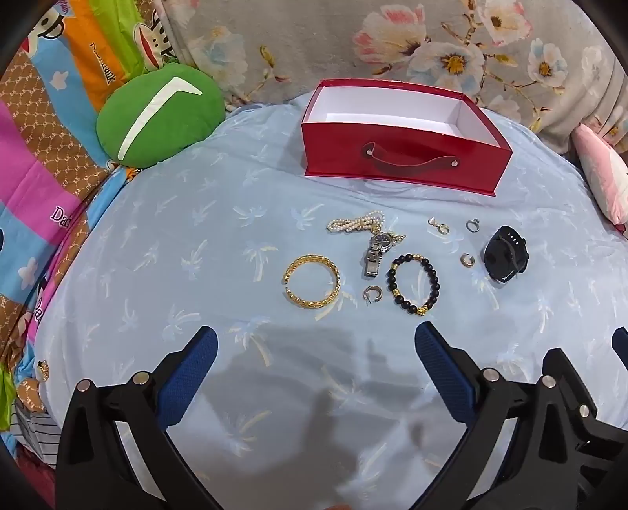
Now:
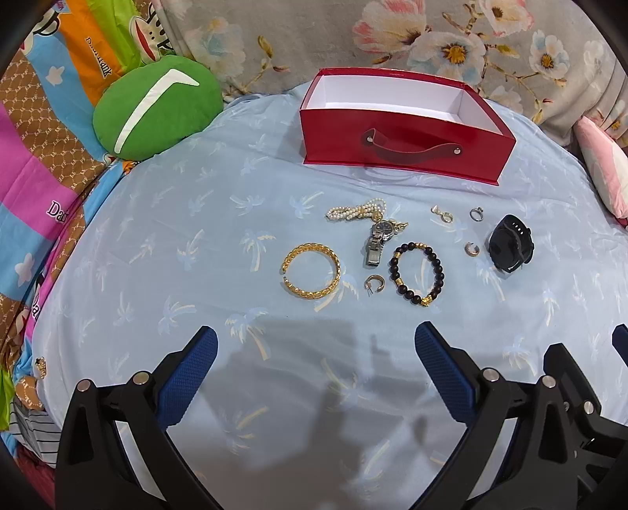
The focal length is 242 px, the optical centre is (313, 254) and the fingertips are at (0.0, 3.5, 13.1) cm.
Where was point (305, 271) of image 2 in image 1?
[306, 281]
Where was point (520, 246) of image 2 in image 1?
[514, 256]
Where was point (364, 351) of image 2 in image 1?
[361, 358]
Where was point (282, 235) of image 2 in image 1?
[284, 246]
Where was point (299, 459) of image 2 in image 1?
[297, 462]
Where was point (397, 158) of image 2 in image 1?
[395, 170]
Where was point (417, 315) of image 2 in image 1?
[413, 324]
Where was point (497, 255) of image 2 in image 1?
[492, 265]
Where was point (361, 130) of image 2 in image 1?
[361, 143]
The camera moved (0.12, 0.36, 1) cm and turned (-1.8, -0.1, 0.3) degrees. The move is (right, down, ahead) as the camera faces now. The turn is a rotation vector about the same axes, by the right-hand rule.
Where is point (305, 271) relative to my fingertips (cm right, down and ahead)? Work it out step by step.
Same point in image 1: (306, 281)
Lens distortion: small
With the camera's turn undone = (306, 281) rotated by (1.8, 0.1, -0.3) degrees = (307, 273)
Shift in x = 307 − 305 = 2 px, too small to triangulate
Depth by eye ≈ 23.9 cm
Right of the camera = (x − centre x) × depth ÷ focal length = (305 − 313) × 23.9 ÷ 242 = -0.8 cm
Down from the camera = (y − centre y) × depth ÷ focal length = (271 − 254) × 23.9 ÷ 242 = 1.7 cm
Offset = (right, down, depth) − fingertips = (-0.8, 1.7, 23.9) − (0.0, 3.5, 13.1) = (-0.8, -1.8, 10.8) cm
Is that point where the fingertips would close? no
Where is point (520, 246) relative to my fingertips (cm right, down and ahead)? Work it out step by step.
Same point in image 1: (514, 256)
Lens distortion: too large to triangulate
Depth by eye ≈ 18.6 cm
Right of the camera ≈ 21.8 cm
Down from the camera ≈ -0.9 cm
Offset = (right, down, depth) − fingertips = (21.8, -0.9, 18.6) − (0.0, 3.5, 13.1) = (21.8, -4.4, 5.5) cm
Is that point where the fingertips would close? no
